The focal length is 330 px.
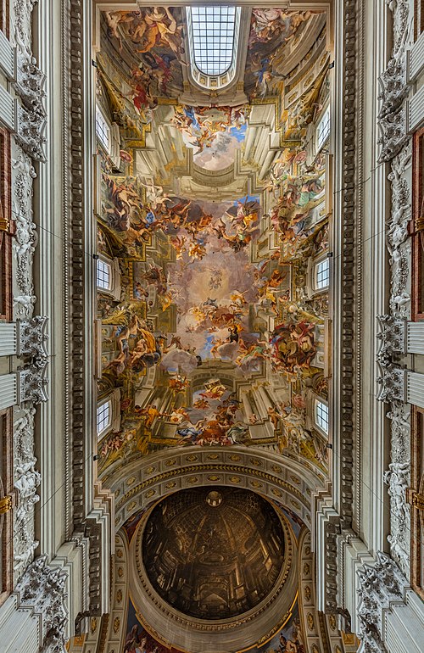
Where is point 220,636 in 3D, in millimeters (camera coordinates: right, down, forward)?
(386, 13427, 14211)

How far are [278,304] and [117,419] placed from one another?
7574 millimetres

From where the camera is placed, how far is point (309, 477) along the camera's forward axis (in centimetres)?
1115

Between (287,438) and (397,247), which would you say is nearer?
(397,247)

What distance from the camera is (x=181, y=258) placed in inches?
535

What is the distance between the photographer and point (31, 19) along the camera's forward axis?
6.93 meters

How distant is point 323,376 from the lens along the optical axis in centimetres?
1071

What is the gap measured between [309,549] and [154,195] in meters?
15.7

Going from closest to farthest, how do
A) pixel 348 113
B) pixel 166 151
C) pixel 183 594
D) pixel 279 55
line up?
1. pixel 348 113
2. pixel 279 55
3. pixel 166 151
4. pixel 183 594

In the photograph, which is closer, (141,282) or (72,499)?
(72,499)

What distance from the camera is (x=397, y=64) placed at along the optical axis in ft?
22.3

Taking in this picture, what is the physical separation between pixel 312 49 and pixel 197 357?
36.2ft

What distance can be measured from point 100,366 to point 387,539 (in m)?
8.53

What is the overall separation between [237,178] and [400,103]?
23.2 feet

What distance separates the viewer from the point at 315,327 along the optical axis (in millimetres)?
11047

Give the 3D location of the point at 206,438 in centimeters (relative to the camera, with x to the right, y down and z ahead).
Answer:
(-22, 446, 1312)

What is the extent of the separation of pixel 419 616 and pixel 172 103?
613 inches

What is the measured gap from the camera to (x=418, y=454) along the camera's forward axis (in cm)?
686

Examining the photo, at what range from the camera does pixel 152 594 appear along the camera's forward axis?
47.0 ft

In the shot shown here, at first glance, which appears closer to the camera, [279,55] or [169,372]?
[279,55]

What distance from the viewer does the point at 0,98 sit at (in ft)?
19.7

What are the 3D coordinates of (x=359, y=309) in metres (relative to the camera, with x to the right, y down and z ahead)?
(3.89, -0.46, 8.62)

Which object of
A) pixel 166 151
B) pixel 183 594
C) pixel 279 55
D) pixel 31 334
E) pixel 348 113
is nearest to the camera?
pixel 31 334
